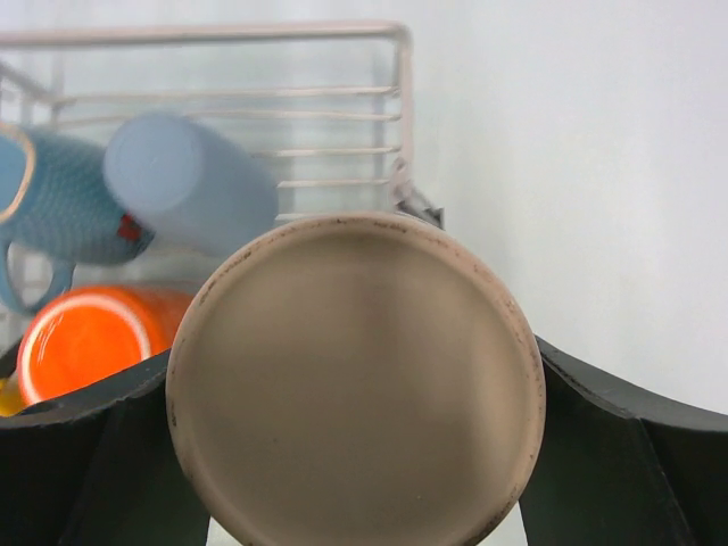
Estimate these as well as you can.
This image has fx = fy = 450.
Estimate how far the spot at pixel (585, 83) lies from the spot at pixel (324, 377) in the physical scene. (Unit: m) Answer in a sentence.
The distance is about 0.388 metres.
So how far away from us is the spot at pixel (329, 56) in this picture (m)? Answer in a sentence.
Its depth is about 0.377 metres.
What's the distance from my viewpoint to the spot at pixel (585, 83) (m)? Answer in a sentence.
The spot at pixel (585, 83) sits about 0.371 metres away.
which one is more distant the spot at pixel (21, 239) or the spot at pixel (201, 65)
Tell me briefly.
The spot at pixel (201, 65), by depth.
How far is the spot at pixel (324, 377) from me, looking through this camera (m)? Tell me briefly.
Around 0.086 metres.
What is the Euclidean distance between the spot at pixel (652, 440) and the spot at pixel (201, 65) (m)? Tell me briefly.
Best guess: 0.419 metres.
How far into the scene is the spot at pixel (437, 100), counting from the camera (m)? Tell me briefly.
Somewhere near 0.372 metres.
